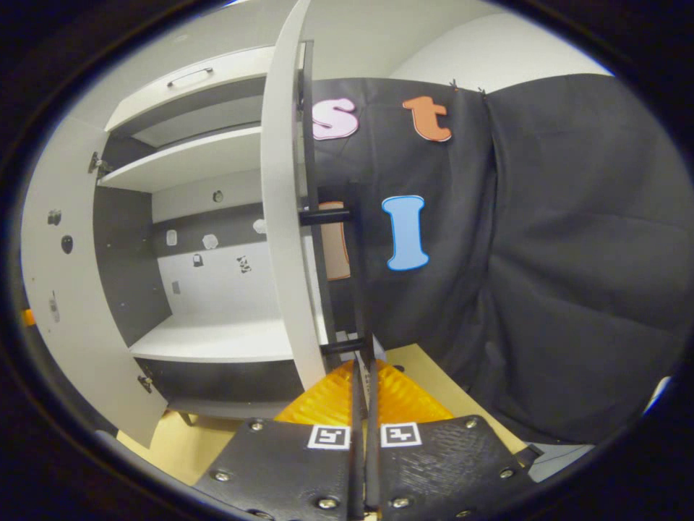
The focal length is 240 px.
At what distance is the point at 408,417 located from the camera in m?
0.071

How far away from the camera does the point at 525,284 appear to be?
0.743 m

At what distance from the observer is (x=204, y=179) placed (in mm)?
532

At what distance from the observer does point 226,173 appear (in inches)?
20.99

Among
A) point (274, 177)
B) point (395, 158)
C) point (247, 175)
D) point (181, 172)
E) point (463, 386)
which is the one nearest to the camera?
point (274, 177)

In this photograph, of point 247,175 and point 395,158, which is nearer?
point 247,175

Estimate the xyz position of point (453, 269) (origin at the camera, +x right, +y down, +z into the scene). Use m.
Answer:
(0.437, 0.041, 0.879)

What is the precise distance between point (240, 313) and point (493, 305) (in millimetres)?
1067

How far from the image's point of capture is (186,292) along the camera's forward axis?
58.7 cm

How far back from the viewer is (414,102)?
0.752m

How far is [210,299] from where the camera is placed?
24.04 inches

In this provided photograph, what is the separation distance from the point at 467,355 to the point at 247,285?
112.8cm

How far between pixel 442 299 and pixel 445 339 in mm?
275

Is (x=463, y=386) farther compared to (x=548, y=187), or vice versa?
(x=463, y=386)

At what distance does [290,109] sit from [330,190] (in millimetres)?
738

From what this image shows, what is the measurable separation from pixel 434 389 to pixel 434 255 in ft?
1.882

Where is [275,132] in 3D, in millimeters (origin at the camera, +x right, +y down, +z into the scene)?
(-37, -72, 96)

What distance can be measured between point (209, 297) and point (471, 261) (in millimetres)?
1010

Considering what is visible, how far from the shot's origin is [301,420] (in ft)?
0.235

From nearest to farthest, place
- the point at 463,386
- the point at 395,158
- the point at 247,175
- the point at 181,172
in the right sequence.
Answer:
the point at 181,172 → the point at 247,175 → the point at 395,158 → the point at 463,386

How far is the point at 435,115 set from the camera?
762 mm

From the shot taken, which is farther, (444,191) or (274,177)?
(444,191)

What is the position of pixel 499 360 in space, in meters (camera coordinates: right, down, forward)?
(0.787, 0.590, 0.907)
